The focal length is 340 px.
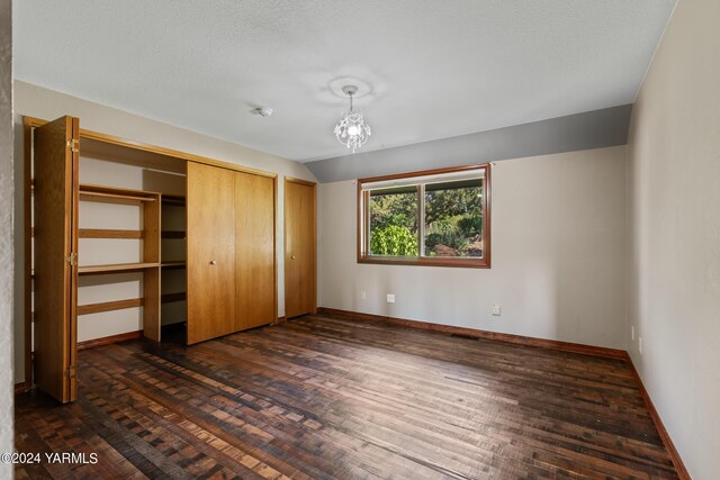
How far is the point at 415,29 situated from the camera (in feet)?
6.55

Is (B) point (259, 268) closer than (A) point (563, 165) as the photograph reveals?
No

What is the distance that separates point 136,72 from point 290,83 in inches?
44.0

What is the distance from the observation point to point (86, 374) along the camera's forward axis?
3.01 m

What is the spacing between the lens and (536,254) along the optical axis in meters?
3.84

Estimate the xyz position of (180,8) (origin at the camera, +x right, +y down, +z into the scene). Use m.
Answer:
(-0.97, -1.25, 1.84)

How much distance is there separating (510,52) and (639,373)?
8.95 ft

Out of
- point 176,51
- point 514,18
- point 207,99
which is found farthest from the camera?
point 207,99

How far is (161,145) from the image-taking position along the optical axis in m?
3.57

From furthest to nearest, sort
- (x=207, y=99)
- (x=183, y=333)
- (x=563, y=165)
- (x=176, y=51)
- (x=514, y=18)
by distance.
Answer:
(x=183, y=333), (x=563, y=165), (x=207, y=99), (x=176, y=51), (x=514, y=18)

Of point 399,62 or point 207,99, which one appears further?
point 207,99

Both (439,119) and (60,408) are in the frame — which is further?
(439,119)

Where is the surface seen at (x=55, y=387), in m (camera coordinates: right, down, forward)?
(-2.27, 1.10, 2.54)

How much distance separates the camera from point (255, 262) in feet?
15.0

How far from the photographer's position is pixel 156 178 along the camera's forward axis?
4336 mm

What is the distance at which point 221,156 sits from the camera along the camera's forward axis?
4.16 metres

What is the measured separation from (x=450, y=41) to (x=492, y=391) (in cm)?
255

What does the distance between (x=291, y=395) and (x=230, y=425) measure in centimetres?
53

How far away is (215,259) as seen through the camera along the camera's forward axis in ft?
13.3

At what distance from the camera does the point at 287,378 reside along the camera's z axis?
117 inches

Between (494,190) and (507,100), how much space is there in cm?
134

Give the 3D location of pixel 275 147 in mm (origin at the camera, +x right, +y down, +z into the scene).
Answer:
(-1123, -1219, 4504)

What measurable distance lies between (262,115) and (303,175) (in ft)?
6.79
